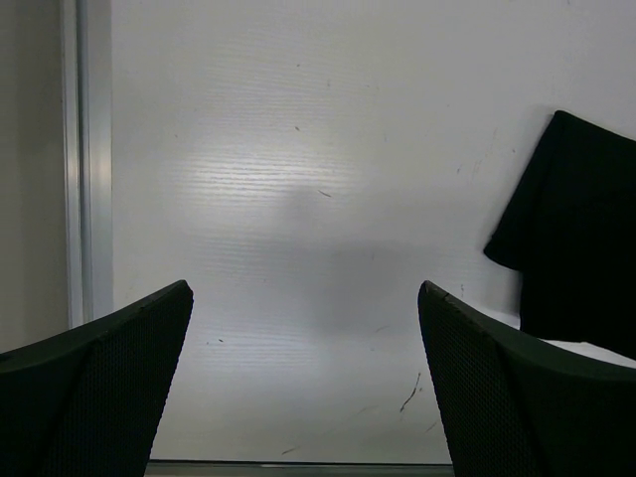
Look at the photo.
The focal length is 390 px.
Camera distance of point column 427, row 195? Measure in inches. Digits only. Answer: 13.0
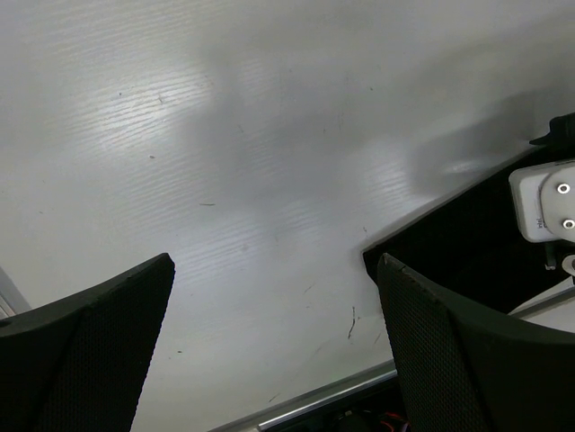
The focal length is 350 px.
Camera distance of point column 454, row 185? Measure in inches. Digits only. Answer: 13.1
